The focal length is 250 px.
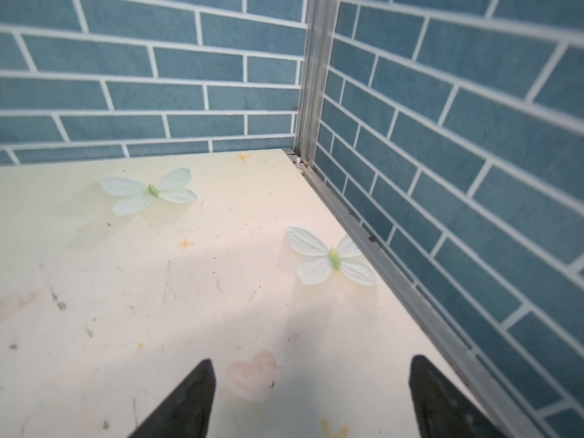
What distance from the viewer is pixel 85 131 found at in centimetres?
37.6

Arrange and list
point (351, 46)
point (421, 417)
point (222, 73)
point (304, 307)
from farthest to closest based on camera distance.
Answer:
point (222, 73), point (351, 46), point (304, 307), point (421, 417)

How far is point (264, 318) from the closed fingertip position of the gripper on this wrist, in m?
0.131

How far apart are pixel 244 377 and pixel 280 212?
0.628ft

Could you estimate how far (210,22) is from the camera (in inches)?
14.02

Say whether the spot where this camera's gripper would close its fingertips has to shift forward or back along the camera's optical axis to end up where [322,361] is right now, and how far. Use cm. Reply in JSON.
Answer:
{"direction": "forward", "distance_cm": 10.1}

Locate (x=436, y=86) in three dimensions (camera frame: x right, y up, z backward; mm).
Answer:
(149, 127, -247)

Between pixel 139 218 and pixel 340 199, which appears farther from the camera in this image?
pixel 340 199

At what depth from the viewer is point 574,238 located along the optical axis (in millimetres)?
165

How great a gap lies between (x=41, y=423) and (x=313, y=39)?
0.486 m

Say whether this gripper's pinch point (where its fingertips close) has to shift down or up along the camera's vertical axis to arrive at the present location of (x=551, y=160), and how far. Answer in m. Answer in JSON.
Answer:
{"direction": "up", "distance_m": 0.096}

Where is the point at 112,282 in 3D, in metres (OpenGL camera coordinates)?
(-0.158, -0.053, -0.229)

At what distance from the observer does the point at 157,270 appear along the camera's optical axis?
24.3 cm

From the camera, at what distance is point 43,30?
308 mm

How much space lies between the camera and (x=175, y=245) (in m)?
0.268

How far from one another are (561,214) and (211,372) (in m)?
0.251

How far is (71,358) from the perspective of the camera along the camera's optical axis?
0.593ft

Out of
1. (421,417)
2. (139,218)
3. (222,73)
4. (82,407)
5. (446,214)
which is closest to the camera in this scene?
(421,417)

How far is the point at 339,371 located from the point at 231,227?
184 mm

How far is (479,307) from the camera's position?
9.35 inches

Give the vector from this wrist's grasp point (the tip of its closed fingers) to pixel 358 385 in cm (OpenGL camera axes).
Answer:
(4.5, -6.6, -9.0)

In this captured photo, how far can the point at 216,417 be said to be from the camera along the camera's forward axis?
161mm

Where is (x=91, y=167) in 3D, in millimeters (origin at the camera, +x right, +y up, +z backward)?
(-267, 63, -353)

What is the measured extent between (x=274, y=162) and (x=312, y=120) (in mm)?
117

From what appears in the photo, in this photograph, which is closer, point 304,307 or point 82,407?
point 82,407

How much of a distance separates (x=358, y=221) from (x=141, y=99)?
14.50 inches
